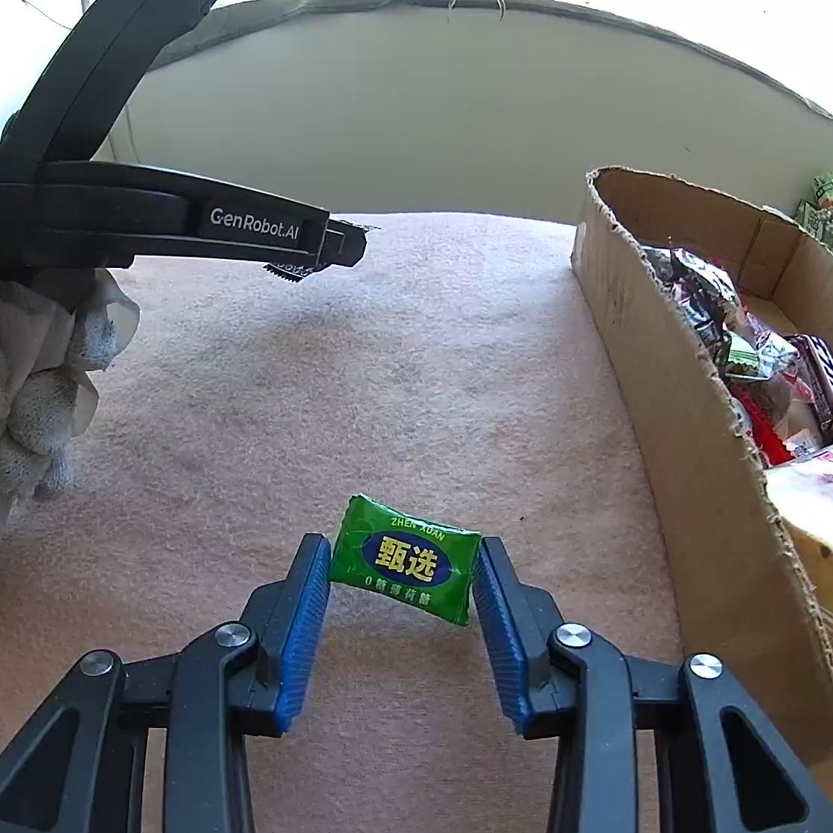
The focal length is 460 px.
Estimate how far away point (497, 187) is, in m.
0.60
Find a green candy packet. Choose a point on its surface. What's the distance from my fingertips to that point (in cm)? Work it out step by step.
Where the fingertips would meet: pixel (400, 557), depth ≈ 12.9 cm
Green candy packet: pixel (404, 557), depth ≈ 11.2 cm
Ahead = object depth - fingertip depth = 11.2 - 12.9 = -1.7 cm
Right of the fingertips ≈ 0.1 cm
Down from the fingertips ≈ -0.5 cm
Total distance = √(ahead² + right² + down²) = √((-1.7)² + 0.1² + (-0.5)²) = 1.8 cm
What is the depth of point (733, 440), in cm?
8.6
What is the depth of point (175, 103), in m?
0.49
